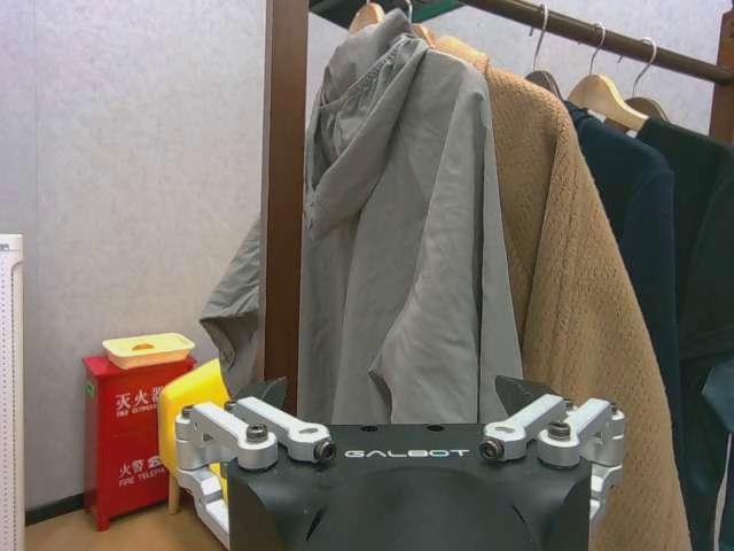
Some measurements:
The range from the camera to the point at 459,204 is 12.1 inches.
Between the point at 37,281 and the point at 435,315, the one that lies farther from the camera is the point at 37,281.
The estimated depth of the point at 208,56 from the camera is 51.7 inches.
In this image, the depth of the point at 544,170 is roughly 12.4 inches.
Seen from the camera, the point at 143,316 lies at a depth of 52.5 inches.
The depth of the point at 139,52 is 47.6 inches.
